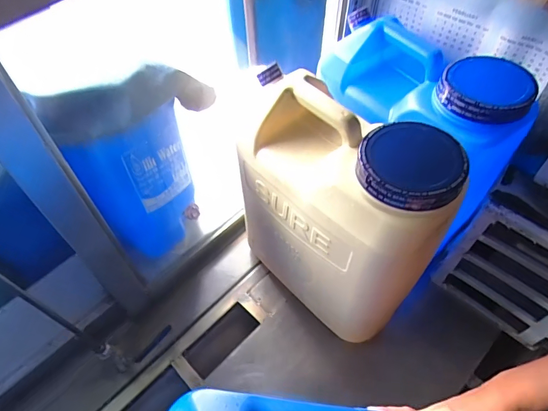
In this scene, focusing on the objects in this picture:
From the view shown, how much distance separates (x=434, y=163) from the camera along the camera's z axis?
1.441 ft

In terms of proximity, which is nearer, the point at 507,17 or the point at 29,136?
the point at 29,136

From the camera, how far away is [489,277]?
71.1cm

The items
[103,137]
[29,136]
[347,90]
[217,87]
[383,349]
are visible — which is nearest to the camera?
[29,136]

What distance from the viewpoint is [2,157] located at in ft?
1.29

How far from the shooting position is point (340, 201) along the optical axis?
47.8 cm

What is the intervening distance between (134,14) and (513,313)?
1476 millimetres

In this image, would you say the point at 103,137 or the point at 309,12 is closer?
the point at 103,137

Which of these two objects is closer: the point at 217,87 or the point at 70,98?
the point at 70,98

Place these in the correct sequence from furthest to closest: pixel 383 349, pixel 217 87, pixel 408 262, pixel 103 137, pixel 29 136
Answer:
pixel 217 87
pixel 383 349
pixel 103 137
pixel 408 262
pixel 29 136

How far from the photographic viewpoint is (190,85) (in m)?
0.59

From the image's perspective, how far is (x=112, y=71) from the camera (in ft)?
5.77

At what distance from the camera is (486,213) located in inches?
24.50

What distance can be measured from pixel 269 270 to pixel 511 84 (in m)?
0.51

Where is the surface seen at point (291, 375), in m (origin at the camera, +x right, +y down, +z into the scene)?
(0.032, 0.312, 0.735)

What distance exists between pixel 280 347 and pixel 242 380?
0.09 metres

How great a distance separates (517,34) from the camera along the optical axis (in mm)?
613

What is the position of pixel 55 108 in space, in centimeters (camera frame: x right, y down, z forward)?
(-29.3, -13.0, 52.4)

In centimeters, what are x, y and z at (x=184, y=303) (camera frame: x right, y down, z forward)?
(-18.1, 19.7, 79.1)

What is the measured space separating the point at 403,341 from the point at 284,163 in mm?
455

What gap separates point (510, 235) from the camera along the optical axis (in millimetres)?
618

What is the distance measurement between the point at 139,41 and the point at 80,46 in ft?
0.75
